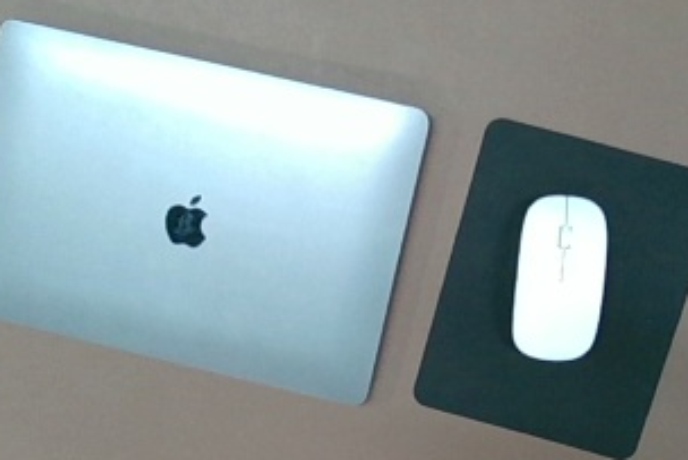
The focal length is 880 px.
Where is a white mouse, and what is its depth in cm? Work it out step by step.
Location: (562, 236)
Endpoints: (552, 361), (568, 196)
Size in the image = √((568 - 552)² + (361 - 196)²) = 166 px
Real size ≈ 11.1 cm
Distance from the camera = focal length · real size / size in the image = 880 · 11.1 / 166 = 58.8 cm
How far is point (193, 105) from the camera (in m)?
0.600
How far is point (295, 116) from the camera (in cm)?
59.5
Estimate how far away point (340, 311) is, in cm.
61.9
